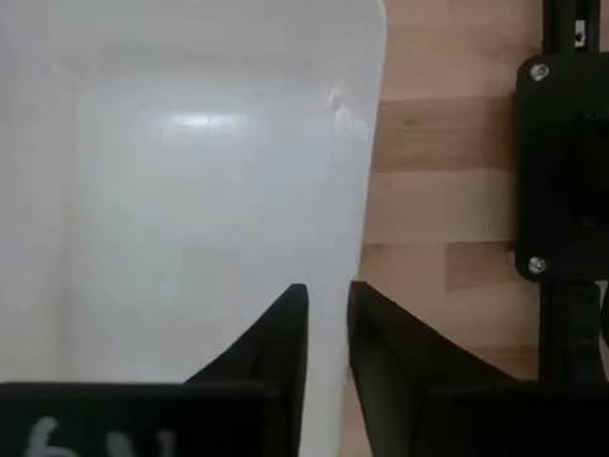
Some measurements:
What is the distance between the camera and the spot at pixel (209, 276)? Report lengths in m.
0.236

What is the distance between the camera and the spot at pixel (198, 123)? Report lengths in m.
0.242

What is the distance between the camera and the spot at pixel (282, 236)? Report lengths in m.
0.238

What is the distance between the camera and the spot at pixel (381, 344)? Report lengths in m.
0.076

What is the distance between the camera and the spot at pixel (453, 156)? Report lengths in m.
0.251

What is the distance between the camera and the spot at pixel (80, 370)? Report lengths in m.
0.226

